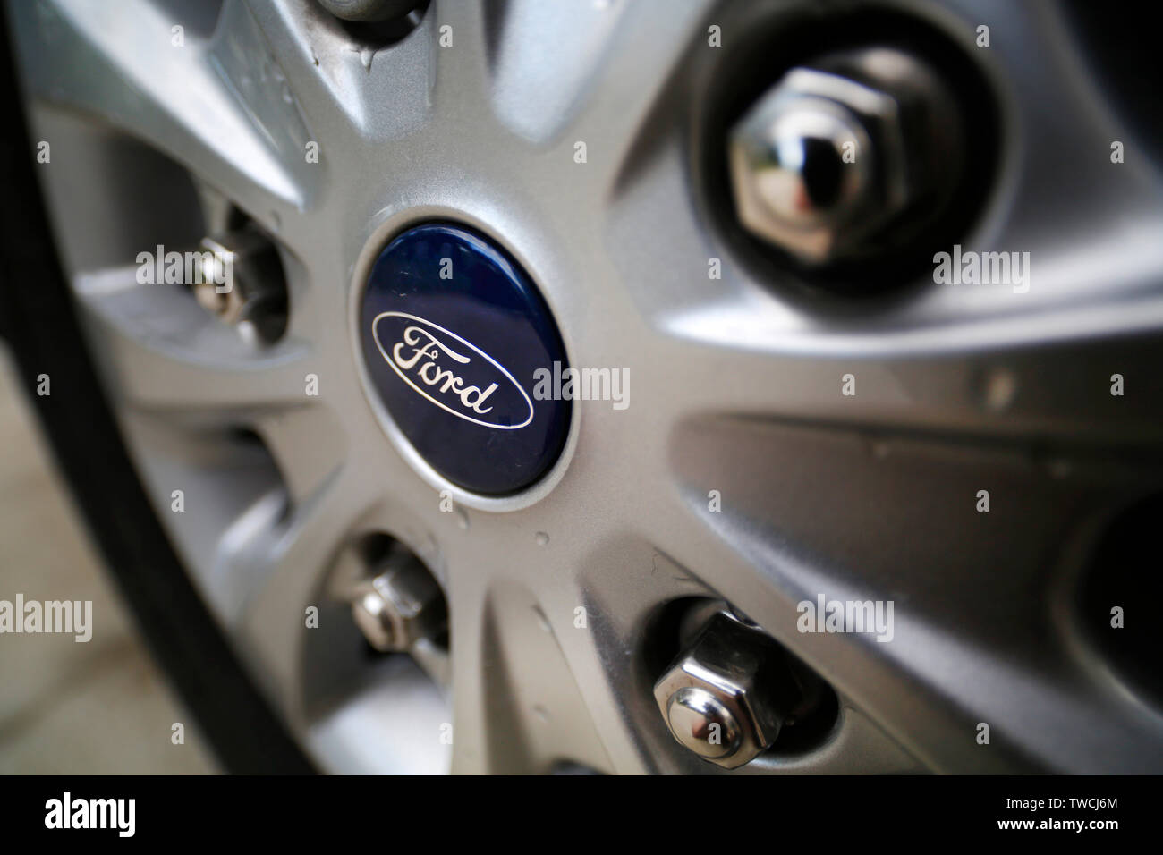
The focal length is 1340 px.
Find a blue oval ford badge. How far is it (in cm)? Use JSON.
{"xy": [464, 359], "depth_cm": 22.9}
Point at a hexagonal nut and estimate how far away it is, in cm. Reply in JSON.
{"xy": [840, 150], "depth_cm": 18.2}
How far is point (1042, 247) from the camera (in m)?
0.177
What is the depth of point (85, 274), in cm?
32.0
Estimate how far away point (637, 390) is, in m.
0.210
